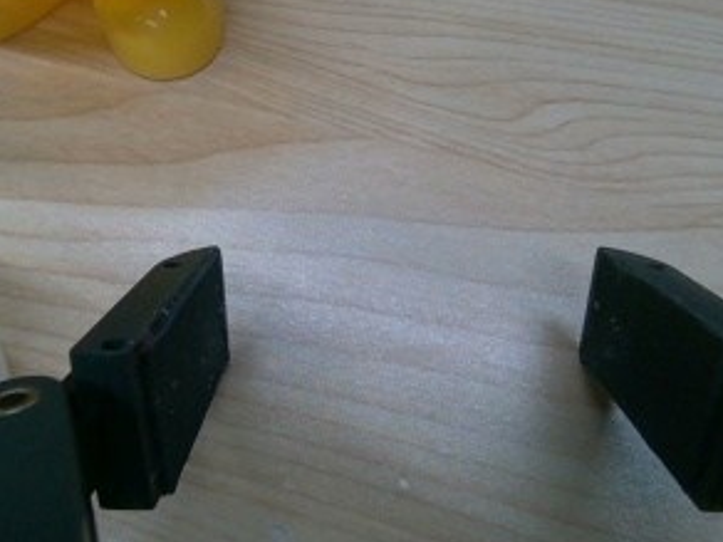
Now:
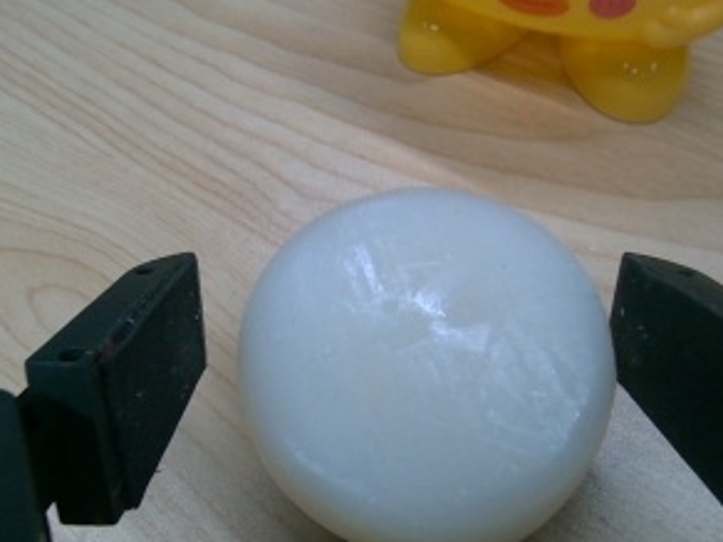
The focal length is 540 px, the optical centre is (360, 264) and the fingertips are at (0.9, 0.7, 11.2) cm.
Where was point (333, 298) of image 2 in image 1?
out of view
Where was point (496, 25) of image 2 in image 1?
out of view
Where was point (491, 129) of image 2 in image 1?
[7, 113]
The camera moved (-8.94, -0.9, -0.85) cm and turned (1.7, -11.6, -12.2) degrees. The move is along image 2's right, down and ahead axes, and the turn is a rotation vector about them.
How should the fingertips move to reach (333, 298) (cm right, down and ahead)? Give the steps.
Match in image 1: out of view, so can't triangulate
Depth by eye ≈ 9.3 cm
Right of the camera = (x - centre x) × depth / focal length = (333 - 360) × 9.3 / 540 = -0.5 cm
Down from the camera = (y - centre y) × depth / focal length = (298 - 264) × 9.3 / 540 = 0.6 cm
From the fingertips = (right, down, depth) - fingertips = (-0.5, 0.6, 9.3) - (0.9, 0.7, 11.2) = (-1.4, -0.1, -1.9) cm
If I closed now, would that point be between the fingertips? yes
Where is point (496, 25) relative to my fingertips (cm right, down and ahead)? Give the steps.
Match in image 1: out of view, so can't triangulate
Depth by eye ≈ 16.4 cm
Right of the camera = (x - centre x) × depth / focal length = (496 - 360) × 16.4 / 540 = 4.1 cm
Down from the camera = (y - centre y) × depth / focal length = (25 - 264) × 16.4 / 540 = -7.3 cm
From the fingertips = (right, down, depth) - fingertips = (4.1, -7.3, 16.4) - (0.9, 0.7, 11.2) = (3.2, -8.0, 5.2) cm
If I closed now, would that point be between the fingertips? no
